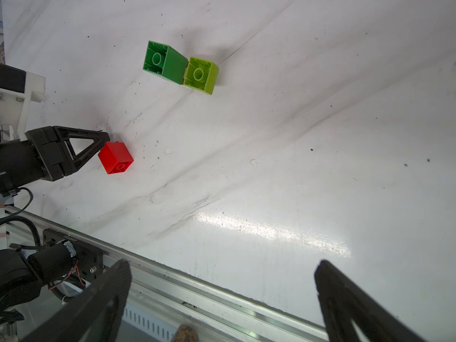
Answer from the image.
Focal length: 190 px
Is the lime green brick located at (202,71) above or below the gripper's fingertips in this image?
above
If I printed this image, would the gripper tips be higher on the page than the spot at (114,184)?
no
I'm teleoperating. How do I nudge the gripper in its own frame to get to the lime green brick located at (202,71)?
25 mm to the left, 78 mm up, 184 mm forward
